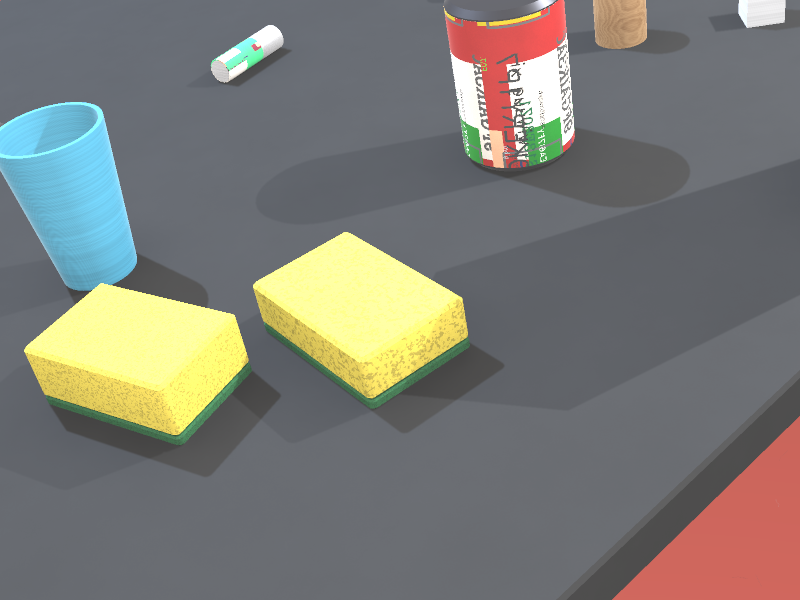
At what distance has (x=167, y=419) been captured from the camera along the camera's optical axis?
0.54m

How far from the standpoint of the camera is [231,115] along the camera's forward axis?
2.812 ft

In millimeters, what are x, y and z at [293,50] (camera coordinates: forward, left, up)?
(942, 91, 213)

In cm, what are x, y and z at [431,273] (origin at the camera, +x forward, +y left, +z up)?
(63.9, -1.8, 1.5)

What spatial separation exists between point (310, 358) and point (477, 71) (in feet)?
0.71

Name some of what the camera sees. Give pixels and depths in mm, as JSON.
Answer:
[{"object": "can", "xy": [511, 80], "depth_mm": 675}]

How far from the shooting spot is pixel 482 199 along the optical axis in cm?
69.6

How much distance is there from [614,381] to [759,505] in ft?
3.12

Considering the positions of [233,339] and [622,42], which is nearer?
[233,339]

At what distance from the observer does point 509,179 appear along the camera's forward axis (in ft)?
2.33

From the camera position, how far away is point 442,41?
90.5 centimetres

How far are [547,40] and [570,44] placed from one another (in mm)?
202

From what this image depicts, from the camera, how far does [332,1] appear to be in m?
1.02

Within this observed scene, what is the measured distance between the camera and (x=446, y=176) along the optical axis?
0.73 m

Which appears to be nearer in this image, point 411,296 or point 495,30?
point 411,296

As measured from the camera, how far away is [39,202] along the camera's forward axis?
64.0cm

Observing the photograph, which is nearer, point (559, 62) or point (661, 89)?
point (559, 62)

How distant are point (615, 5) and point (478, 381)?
39.0cm
